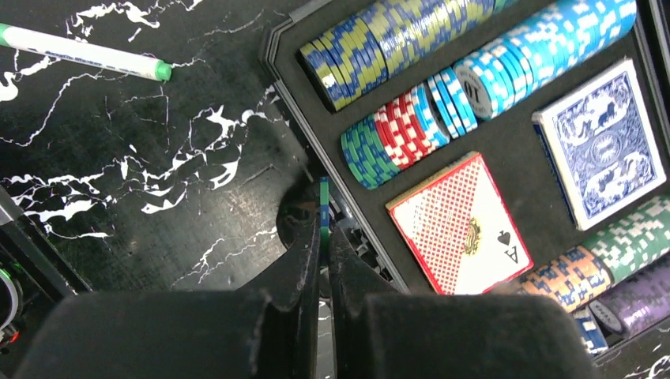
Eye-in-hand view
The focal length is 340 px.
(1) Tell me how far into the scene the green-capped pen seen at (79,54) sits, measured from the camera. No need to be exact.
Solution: It's roughly 21 centimetres from the lens.
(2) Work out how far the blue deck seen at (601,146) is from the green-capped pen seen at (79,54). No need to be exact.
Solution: Close to 33 centimetres.
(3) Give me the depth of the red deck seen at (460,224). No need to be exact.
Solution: The camera is 21 centimetres from the red deck seen at (460,224).
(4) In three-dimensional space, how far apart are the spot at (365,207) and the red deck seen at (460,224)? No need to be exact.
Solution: roughly 6 centimetres
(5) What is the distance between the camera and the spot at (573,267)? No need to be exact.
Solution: Around 23 centimetres.
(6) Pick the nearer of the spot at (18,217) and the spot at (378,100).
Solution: The spot at (378,100) is nearer.
